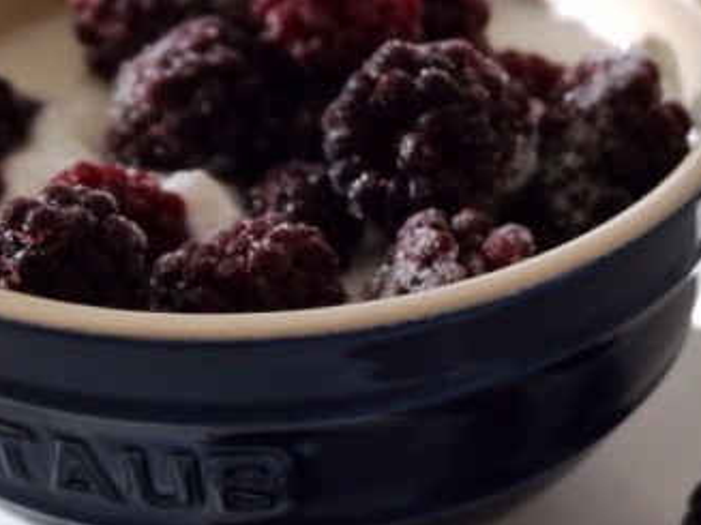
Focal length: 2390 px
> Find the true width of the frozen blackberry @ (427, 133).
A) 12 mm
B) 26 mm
B
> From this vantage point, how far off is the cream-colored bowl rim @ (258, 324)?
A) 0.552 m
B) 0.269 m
B
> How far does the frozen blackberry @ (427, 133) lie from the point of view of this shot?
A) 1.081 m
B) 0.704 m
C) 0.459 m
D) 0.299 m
D
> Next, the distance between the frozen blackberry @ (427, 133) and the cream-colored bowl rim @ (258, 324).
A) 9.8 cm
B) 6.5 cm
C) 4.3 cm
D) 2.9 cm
C
